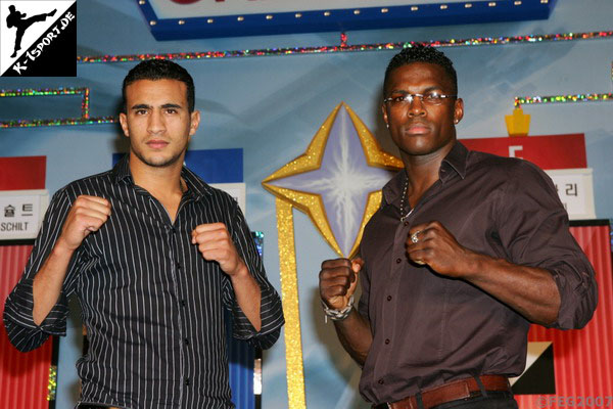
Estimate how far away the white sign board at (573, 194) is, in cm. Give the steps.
Opposite edges: (570, 168), (570, 220)
True size: about 21.8 cm
Size in the image = 220 - 168 = 52 px
Focal length: about 760 px
Distance from the camera = focal length * true size / size in the image = 760 * 21.8 / 52 = 318.6 cm
